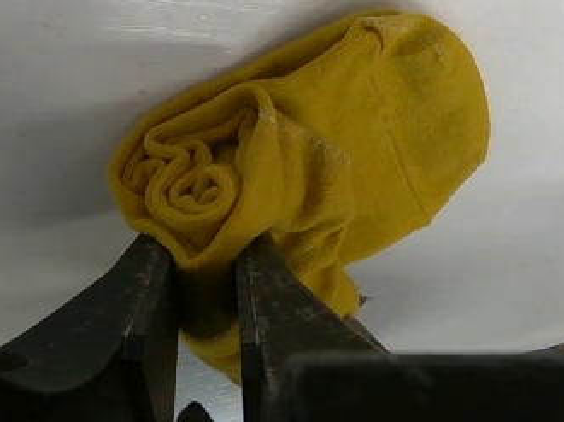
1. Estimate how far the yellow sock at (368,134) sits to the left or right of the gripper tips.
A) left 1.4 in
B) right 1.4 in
B
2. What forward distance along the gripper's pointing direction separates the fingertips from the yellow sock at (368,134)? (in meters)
0.021 m
